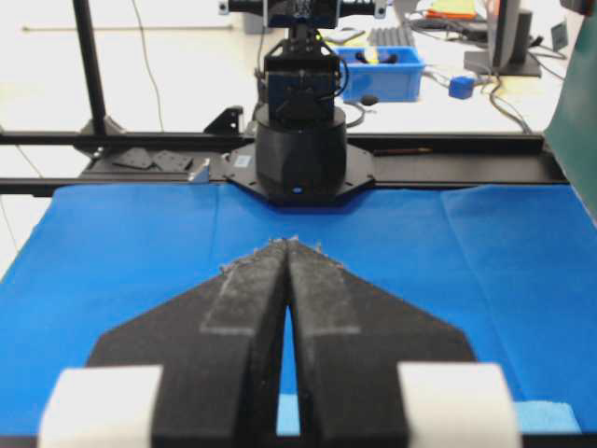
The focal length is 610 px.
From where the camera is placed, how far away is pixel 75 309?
58.3 centimetres

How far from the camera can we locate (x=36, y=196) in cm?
82.8

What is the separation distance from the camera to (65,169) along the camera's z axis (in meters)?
0.876

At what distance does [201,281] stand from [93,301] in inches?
20.13

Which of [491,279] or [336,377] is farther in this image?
[491,279]

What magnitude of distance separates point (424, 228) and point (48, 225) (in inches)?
17.54

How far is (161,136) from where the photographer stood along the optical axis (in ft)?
3.029

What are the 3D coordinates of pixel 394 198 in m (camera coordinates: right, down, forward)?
(0.130, -0.045, 0.792)

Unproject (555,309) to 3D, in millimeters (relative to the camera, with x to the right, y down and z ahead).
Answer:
(260, 76, 604)

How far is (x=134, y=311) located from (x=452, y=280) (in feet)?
1.886

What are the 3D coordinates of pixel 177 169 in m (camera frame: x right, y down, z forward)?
(-0.164, -0.089, 0.852)

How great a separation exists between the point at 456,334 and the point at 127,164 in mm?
829

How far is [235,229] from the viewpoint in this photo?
2.350ft

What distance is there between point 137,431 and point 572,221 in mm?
770

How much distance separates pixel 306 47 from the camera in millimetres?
694

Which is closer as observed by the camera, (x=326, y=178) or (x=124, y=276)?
(x=124, y=276)

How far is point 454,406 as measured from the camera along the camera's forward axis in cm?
7.9

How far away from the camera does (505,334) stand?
0.280 feet

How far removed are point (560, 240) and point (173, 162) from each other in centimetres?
52.2

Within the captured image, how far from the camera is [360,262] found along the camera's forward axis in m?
0.662

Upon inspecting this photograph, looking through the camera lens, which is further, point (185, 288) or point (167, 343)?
point (185, 288)

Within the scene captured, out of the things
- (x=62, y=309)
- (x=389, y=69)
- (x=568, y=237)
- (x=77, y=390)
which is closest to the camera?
(x=77, y=390)

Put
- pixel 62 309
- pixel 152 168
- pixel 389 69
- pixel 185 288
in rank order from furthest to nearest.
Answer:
1. pixel 389 69
2. pixel 152 168
3. pixel 62 309
4. pixel 185 288
